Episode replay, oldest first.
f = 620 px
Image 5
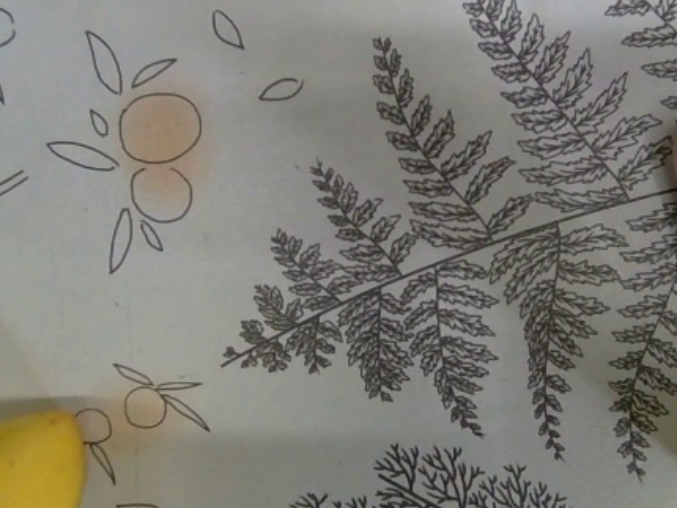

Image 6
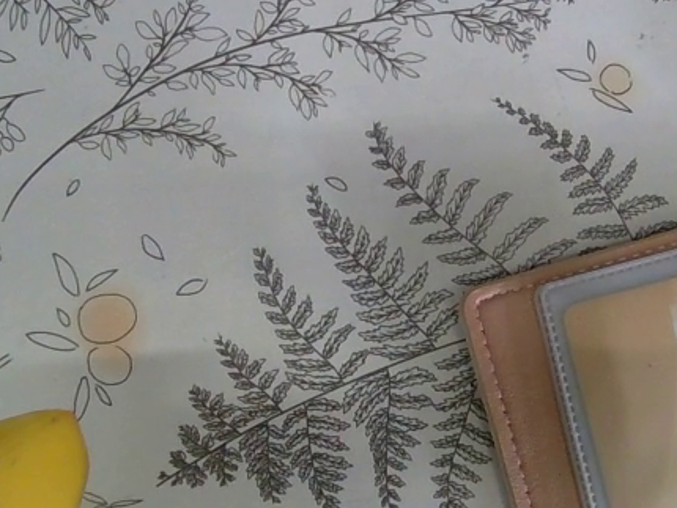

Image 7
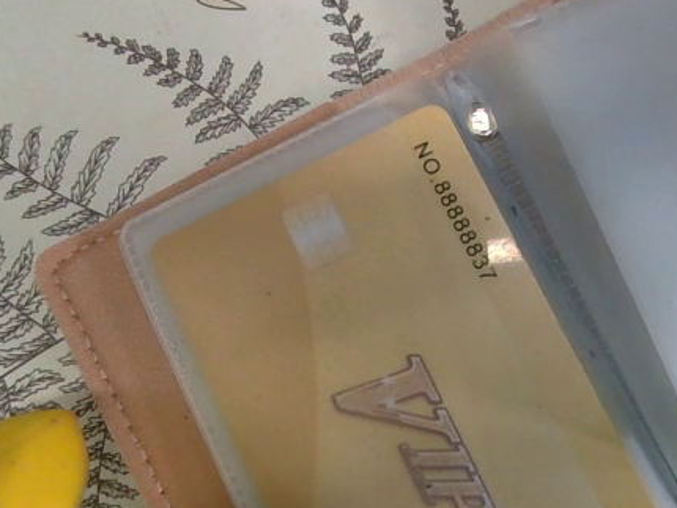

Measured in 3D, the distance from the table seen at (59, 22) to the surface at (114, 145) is 2.7 centimeters.
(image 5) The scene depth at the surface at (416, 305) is 9.4 centimeters.
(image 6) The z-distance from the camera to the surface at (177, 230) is 13.8 centimeters.
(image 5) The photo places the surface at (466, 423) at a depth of 9.5 centimeters.
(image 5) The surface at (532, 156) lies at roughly 9.0 centimeters from the camera.
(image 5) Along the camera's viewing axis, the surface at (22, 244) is 9.8 centimeters out.
